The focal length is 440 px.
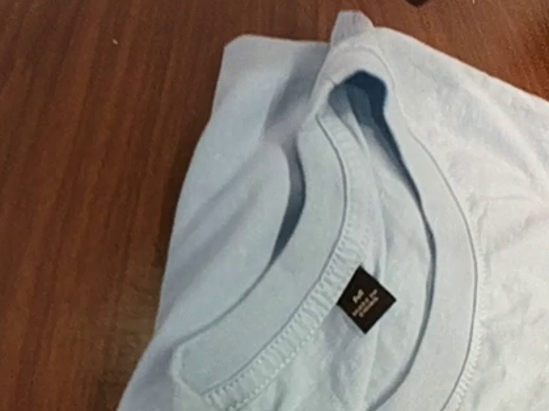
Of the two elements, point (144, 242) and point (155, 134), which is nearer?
point (144, 242)

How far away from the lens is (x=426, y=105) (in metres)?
0.20

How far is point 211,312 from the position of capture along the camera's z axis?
14.2cm

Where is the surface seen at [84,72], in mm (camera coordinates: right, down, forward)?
(-100, -72, 213)

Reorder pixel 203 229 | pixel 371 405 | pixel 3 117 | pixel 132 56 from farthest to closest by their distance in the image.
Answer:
pixel 132 56 > pixel 3 117 > pixel 203 229 > pixel 371 405

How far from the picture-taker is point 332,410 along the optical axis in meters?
0.13

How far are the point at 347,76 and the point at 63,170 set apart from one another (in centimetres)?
13.5

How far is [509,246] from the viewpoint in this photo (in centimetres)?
16.9

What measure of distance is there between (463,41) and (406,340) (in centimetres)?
20.8

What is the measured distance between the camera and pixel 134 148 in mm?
195

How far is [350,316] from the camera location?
14.7 cm

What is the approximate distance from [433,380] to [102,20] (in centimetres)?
25.0

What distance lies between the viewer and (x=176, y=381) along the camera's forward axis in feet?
0.42

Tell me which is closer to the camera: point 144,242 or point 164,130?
point 144,242

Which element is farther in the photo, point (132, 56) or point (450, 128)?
point (132, 56)

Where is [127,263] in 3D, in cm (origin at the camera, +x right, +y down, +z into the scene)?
(-5.9, 2.3, 17.0)

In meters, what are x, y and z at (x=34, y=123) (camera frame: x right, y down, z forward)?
(-0.119, -0.043, 0.195)

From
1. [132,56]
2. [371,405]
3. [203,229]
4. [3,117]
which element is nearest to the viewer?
[371,405]

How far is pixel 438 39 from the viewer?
0.842 ft

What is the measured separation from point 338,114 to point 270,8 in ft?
0.35

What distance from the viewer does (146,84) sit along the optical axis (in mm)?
212

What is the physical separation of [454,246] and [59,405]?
0.543 feet

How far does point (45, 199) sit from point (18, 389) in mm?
84
